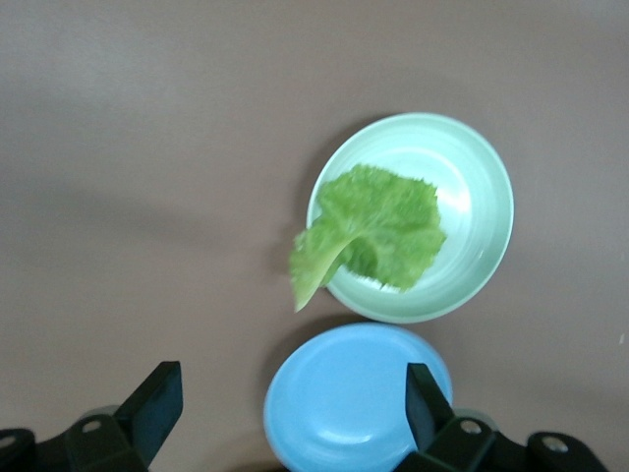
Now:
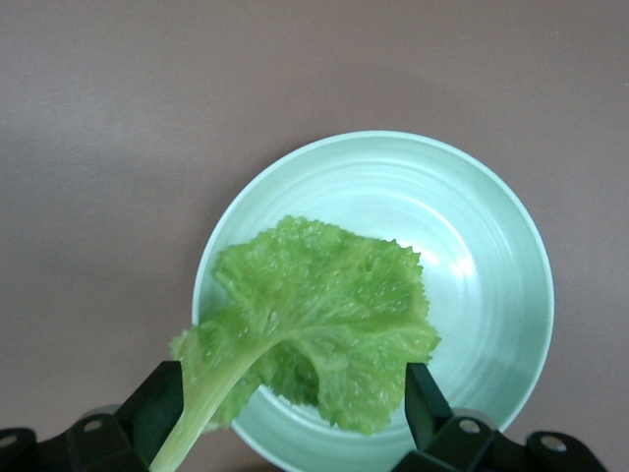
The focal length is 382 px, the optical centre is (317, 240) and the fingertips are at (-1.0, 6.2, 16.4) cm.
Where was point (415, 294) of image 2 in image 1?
[432, 212]
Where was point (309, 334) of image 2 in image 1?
[373, 233]
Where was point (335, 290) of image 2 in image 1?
[387, 209]
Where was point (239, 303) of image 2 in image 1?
[332, 215]
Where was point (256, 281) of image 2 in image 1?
[341, 203]
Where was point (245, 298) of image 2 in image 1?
[336, 212]
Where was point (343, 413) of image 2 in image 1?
[390, 279]
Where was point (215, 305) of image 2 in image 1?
[319, 216]
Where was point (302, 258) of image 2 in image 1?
[366, 189]
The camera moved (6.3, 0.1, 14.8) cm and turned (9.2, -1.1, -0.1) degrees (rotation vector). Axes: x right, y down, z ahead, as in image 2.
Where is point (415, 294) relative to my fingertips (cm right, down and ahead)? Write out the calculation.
Same point in image 1: (432, 212)
Lens distortion: small, but the parallax is too slight for a reliable depth
Depth by eye ≈ 21.8 cm
Right of the camera = (x − centre x) × depth ÷ focal length = (415 − 317) × 21.8 ÷ 382 = 5.6 cm
Down from the camera = (y − centre y) × depth ÷ focal length = (294 − 240) × 21.8 ÷ 382 = 3.1 cm
From the fingertips = (right, down, depth) − fingertips = (5.6, 3.1, 21.8) − (-1.0, 6.2, 16.4) = (6.6, -3.1, 5.4) cm
If I closed now, would that point be between the fingertips? no
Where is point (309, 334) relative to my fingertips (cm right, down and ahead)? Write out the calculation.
Same point in image 1: (373, 233)
Lens distortion: small
With the camera's turn undone = (373, 233) rotated by (-9.2, 1.1, 0.1) degrees = (381, 295)
Disparity in x = 381 − 309 = 72 px
Pixels from centre = 381 − 317 = 64 px
Depth = (focal length × move right − pixels from centre × move ahead) ÷ disparity = (382 × 6.3 − 64 × 14.8) ÷ 72 = (2406.6 − 947.2) ÷ 72 = 1459.4 ÷ 72 = 20.3 cm
Right of the camera = (x − centre x) × depth ÷ focal length = (309 − 317) × 20.3 ÷ 382 = -0.4 cm
Down from the camera = (y − centre y) × depth ÷ focal length = (334 − 240) × 20.3 ÷ 382 = 5.0 cm
From the fingertips = (right, down, depth) − fingertips = (-0.4, 5.0, 20.3) − (-1.0, 6.2, 16.4) = (0.6, -1.2, 3.9) cm
If I closed now, would that point be between the fingertips? no
